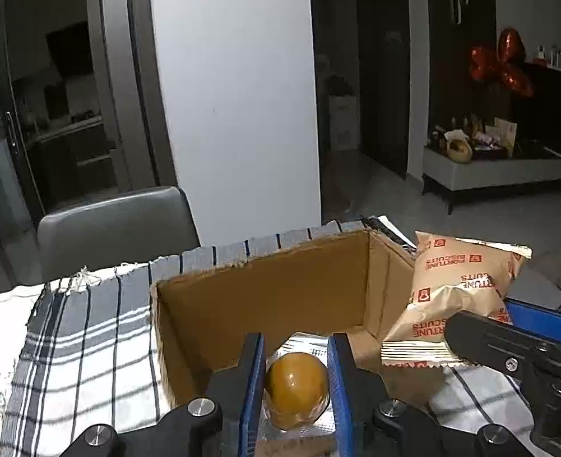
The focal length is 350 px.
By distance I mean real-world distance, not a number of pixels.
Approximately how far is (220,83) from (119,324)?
3.301ft

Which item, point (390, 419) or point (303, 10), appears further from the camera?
point (303, 10)

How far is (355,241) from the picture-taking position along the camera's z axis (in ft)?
1.169

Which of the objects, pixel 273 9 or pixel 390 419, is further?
pixel 273 9

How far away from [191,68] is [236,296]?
3.590ft

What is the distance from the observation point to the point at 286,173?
144.1 cm

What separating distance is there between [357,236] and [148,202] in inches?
18.70

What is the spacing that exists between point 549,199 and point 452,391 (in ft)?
9.795

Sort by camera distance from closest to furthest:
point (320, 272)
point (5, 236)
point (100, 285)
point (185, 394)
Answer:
point (185, 394) → point (320, 272) → point (100, 285) → point (5, 236)

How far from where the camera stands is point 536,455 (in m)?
0.222

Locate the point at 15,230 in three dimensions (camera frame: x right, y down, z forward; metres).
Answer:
(-1.318, -0.021, 1.341)

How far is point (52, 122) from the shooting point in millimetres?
3029

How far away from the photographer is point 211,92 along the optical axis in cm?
121.8

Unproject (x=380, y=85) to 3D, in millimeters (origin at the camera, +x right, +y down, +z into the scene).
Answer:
(898, -1333, 2890)

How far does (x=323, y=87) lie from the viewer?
340.2cm

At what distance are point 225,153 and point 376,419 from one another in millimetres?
1338

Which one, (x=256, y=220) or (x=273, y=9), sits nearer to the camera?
(x=273, y=9)

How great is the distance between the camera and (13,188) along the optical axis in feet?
4.112

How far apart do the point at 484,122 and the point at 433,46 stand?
727 mm

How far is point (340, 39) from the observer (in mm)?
3170

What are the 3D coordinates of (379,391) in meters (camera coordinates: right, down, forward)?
(0.027, 0.044, 0.084)

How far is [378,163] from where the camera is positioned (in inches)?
127.52

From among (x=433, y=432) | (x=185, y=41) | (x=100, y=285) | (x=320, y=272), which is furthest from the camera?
(x=185, y=41)
